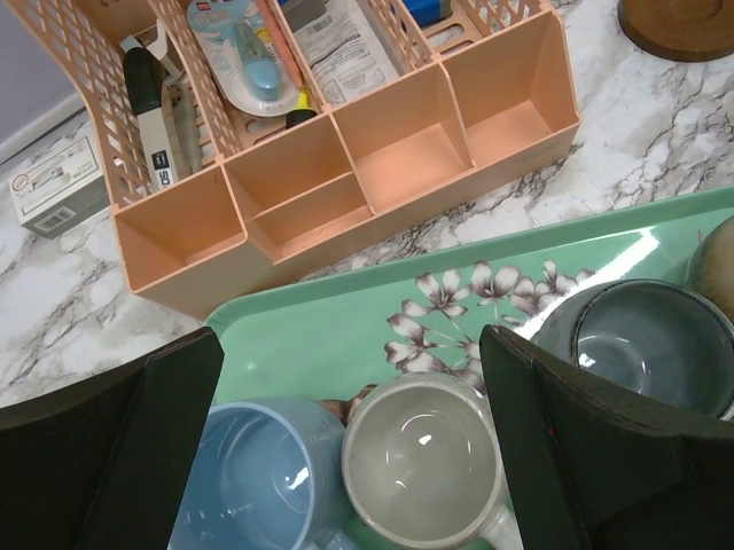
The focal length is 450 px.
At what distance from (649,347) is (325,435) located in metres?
0.207

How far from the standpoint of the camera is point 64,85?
1.510 ft

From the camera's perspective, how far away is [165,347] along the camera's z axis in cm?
11.8

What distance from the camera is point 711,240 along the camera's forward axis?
10.19 inches

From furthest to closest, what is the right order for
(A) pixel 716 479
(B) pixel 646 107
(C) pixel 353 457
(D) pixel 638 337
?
(B) pixel 646 107 → (D) pixel 638 337 → (C) pixel 353 457 → (A) pixel 716 479

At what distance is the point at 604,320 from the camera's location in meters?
0.282

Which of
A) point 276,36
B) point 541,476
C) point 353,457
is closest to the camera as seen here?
point 541,476

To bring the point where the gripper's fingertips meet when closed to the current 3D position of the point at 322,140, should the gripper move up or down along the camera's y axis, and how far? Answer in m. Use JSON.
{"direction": "up", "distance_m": 0.117}

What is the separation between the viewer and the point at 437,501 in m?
0.273

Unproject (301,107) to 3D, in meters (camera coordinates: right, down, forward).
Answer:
(-0.061, -0.152, 0.391)

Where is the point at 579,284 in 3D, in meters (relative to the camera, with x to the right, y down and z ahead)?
(0.148, 0.003, 0.318)

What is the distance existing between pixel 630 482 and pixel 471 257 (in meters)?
0.275

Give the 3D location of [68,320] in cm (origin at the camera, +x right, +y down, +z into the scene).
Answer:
(-26.2, 3.4, 38.4)

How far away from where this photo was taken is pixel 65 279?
0.397 m

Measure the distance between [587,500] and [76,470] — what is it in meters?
0.089

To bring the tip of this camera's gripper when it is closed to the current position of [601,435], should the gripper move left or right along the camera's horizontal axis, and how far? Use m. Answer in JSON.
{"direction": "right", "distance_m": 0.045}

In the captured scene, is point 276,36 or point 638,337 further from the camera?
point 276,36

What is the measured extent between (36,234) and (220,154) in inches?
9.72

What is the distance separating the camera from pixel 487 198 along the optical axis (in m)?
0.355

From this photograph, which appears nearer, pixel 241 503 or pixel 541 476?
pixel 541 476

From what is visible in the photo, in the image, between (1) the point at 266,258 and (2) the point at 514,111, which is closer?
(1) the point at 266,258

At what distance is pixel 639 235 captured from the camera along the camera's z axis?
0.322 m

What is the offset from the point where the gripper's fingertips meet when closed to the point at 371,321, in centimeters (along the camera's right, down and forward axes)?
(0.7, 1.2, 18.6)

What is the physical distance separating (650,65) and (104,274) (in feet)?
1.627

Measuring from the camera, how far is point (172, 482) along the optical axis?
11.4 cm

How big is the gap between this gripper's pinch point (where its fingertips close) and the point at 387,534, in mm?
118

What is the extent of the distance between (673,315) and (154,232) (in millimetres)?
343
